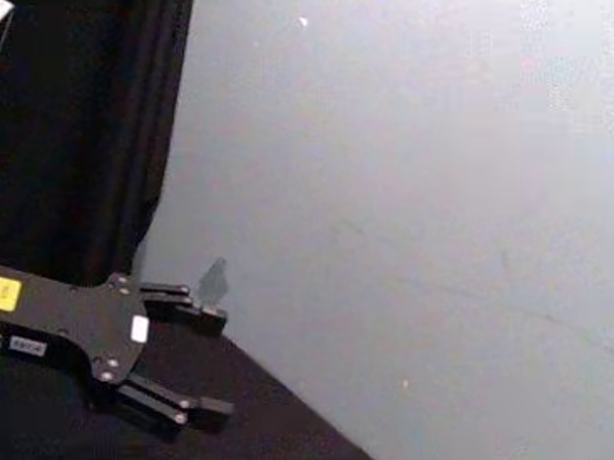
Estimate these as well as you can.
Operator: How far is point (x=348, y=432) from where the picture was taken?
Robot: Roughly 61.3 cm from the viewpoint.
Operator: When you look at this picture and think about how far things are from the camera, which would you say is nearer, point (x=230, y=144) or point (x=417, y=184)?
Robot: Should be point (x=417, y=184).
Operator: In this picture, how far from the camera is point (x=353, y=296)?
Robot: Roughly 63.6 cm.
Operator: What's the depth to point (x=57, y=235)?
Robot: Somewhere near 94.8 cm.
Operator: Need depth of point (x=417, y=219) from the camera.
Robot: Maybe 58.9 cm.
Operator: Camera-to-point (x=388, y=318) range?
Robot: It's 59.8 cm away.
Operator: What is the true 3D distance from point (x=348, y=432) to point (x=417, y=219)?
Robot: Roughly 20.7 cm in a straight line.
